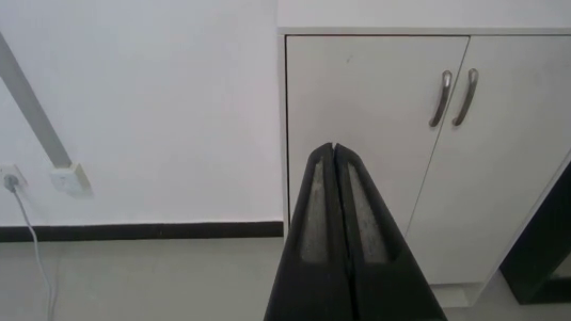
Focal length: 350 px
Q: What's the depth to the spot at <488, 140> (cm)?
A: Maybe 50.1 centimeters.
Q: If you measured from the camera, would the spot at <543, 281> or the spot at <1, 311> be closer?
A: The closer one is the spot at <543, 281>.
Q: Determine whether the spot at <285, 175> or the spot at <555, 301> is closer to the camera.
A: The spot at <285, 175>, it seems.
